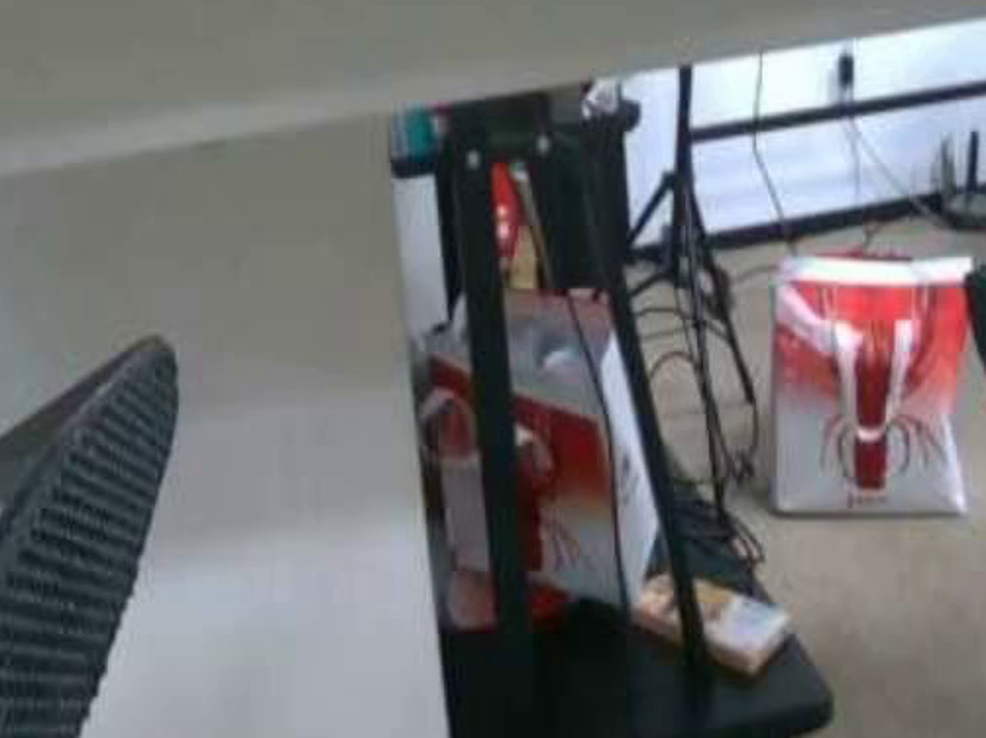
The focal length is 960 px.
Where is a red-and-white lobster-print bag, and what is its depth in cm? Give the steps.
Location: (869, 326)
Endpoints: (774, 383), (957, 386)
Apparent size = √((957 − 774)² + (386 − 383)²) = 183 px
Actual size ≈ 26.5 cm
Distance = focal length × actual size ÷ apparent size = 960 × 26.5 ÷ 183 = 139.0 cm
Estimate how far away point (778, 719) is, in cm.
103.0
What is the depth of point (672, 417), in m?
1.96
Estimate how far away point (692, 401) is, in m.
2.01
